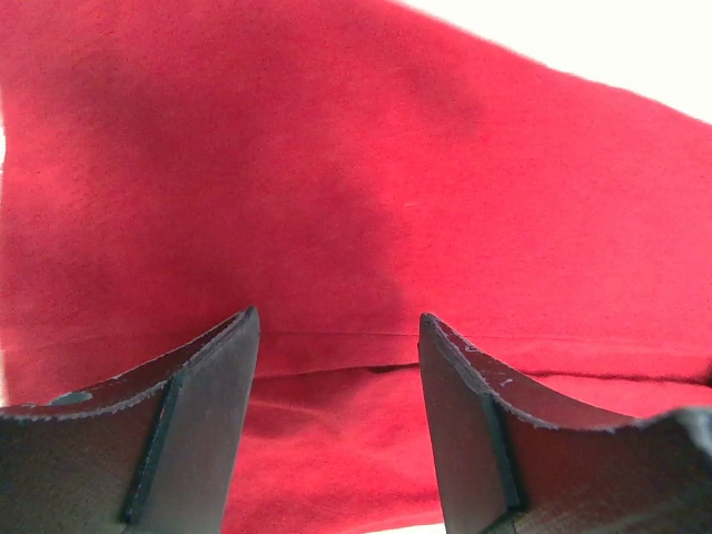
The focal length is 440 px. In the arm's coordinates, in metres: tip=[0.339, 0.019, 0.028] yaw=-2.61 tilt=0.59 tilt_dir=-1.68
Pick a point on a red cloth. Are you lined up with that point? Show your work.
Red cloth: at (349, 167)
Where the gripper would land: (323, 301)
Error right in the image ≈ 0.009 m
Error up in the image ≈ 0.049 m
Image right, in the arm's axes = (cos(yaw), sin(yaw)) = (cos(-2.61), sin(-2.61)) = (-0.862, -0.507)
Image up, in the arm's axes = (-sin(yaw), cos(yaw)) = (0.507, -0.862)
Move = error right × image right + error up × image up = 0.009 × (-0.862, -0.507) + 0.049 × (0.507, -0.862) = (0.017, -0.047) m
New position = tip + move = (0.339, 0.019) + (0.017, -0.047) = (0.356, -0.028) m
Distance to move = √(0.017² + (-0.047)²) = 0.050 m
Lined up (within 0.02 m)? 0.050 ≥ 0.02, so no
